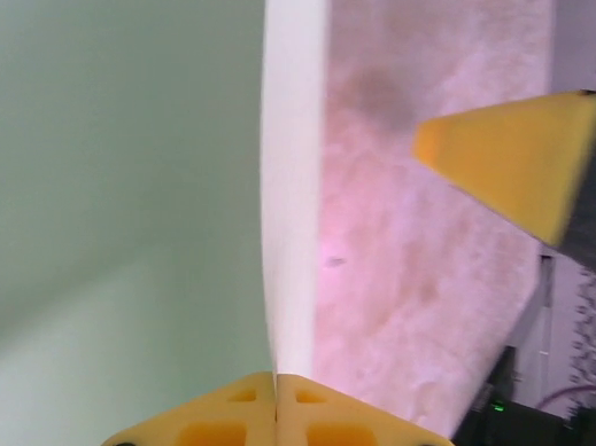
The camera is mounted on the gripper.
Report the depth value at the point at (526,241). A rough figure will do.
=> 51 centimeters
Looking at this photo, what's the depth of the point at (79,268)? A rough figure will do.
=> 11 centimeters
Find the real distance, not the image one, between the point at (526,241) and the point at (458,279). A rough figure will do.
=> 22 centimeters
